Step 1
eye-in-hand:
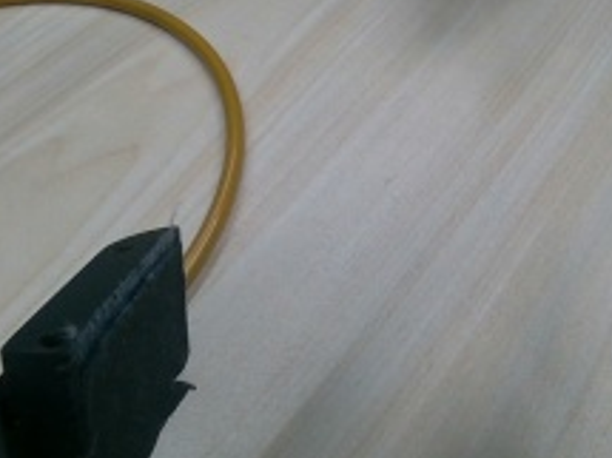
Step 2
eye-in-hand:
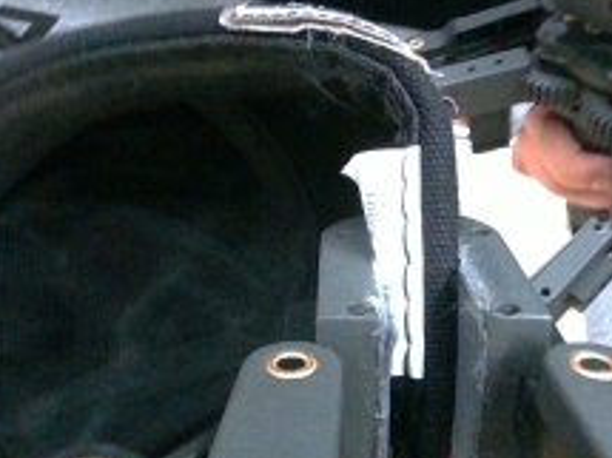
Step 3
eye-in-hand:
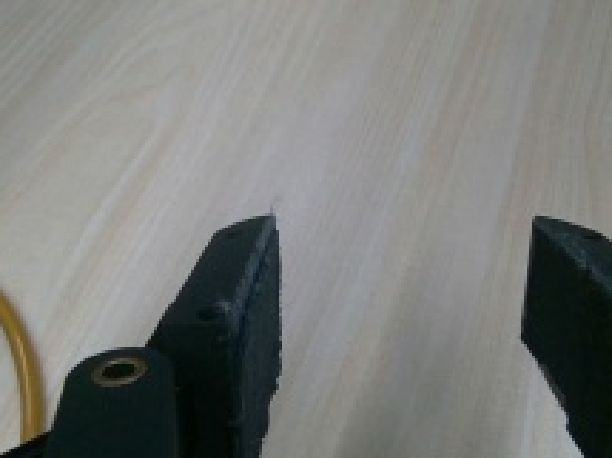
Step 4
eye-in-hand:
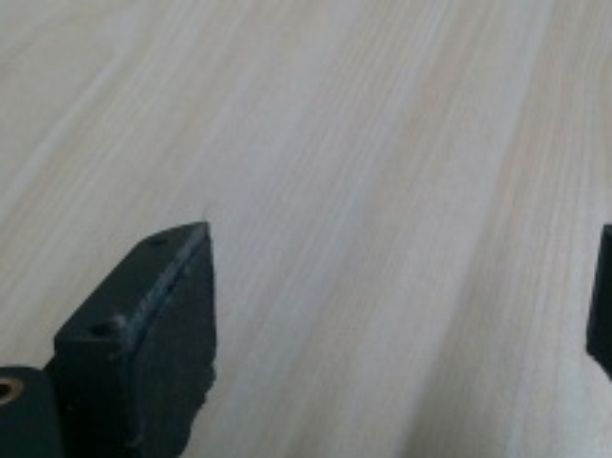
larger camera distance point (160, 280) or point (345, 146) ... point (345, 146)
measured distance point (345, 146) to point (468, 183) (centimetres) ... 4
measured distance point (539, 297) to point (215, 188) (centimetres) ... 9
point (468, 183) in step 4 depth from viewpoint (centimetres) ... 16
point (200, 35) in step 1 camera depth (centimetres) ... 20
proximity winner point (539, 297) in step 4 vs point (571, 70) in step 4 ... point (539, 297) in step 4
